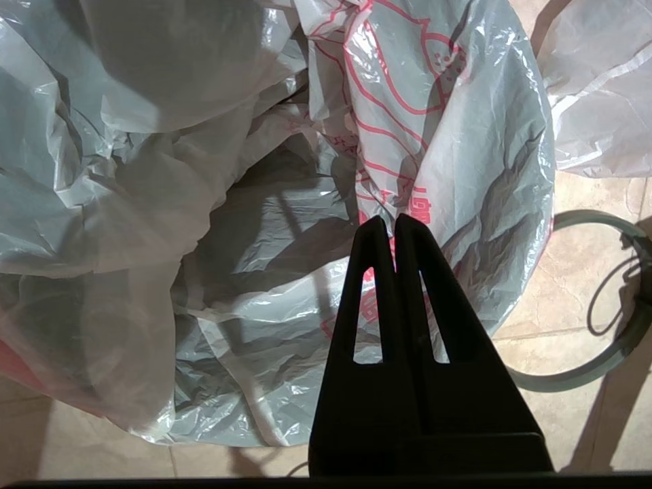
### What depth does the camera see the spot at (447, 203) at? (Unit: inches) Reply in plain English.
9.3 inches, roughly.

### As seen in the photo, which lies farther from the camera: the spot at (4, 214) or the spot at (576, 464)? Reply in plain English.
The spot at (576, 464), I'd say.

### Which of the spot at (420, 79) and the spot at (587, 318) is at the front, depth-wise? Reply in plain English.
The nearer one is the spot at (420, 79).

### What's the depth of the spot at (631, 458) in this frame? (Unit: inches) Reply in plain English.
Somewhere near 26.5 inches.

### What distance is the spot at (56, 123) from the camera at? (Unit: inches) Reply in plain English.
The depth is 7.6 inches.

